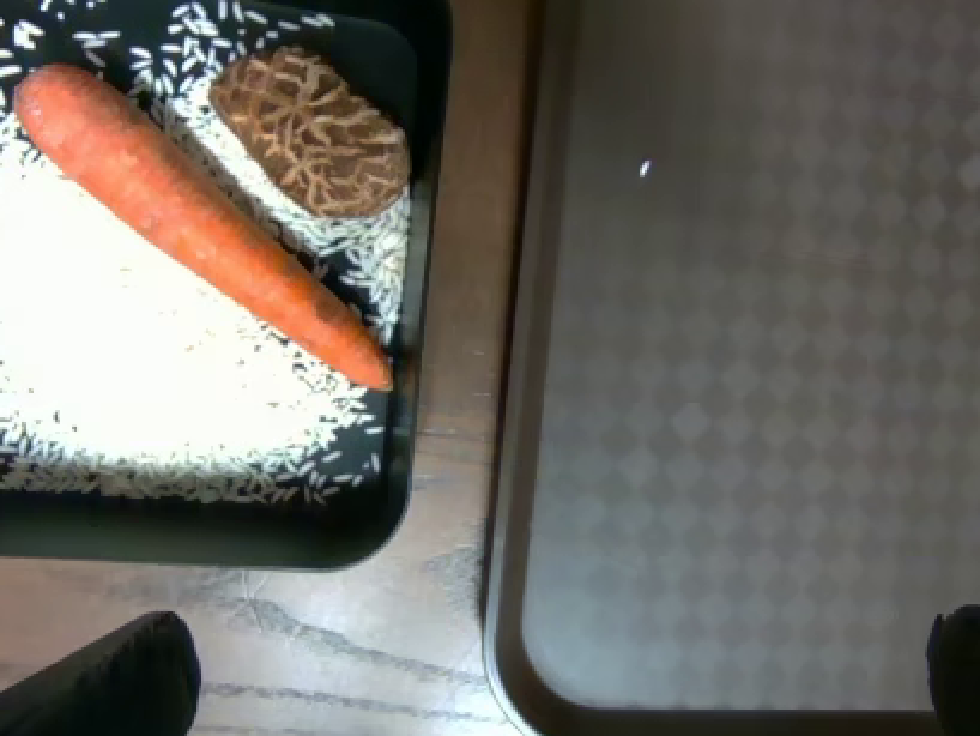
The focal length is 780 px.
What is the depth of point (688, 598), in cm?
29.4
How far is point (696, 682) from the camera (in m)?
0.297
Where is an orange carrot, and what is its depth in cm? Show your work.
Location: (106, 145)
Opposite edges: (181, 262), (232, 205)
Size in the image = √((232 − 181)² + (262 − 205)²) = 76 px
Physical size ≈ 2.3 cm
Distance = focal length × physical size ÷ size in the image = 780 × 2.3 ÷ 76 = 23.6 cm
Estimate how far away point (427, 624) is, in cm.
27.8
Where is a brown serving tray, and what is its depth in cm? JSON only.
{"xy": [825, 442], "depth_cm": 30.0}
